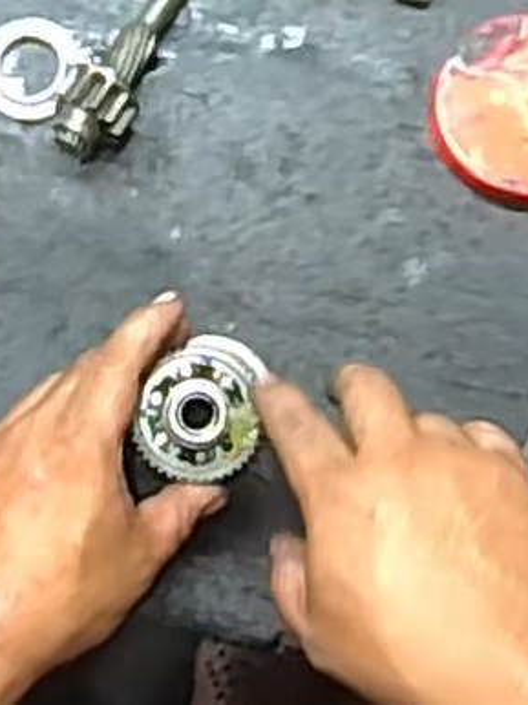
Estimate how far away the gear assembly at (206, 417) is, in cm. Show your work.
Edges: (198, 334), (198, 483)
Actual size ≈ 6.8 cm
Size in pixels = 483 - 334 = 149 px
Focal length ≈ 1270 px
Distance = focal length * actual size / size in pixels = 1270 * 6.8 / 149 = 58.0 cm
